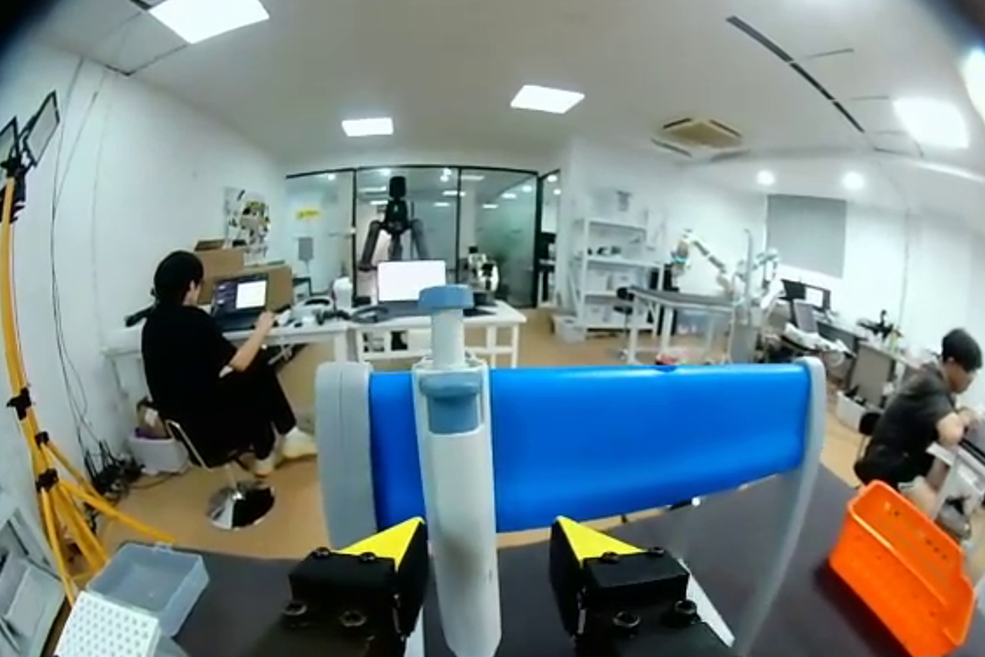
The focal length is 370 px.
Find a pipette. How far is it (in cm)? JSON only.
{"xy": [440, 472], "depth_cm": 11.2}
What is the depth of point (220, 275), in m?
2.590
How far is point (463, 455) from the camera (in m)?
0.110
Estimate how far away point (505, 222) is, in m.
5.463
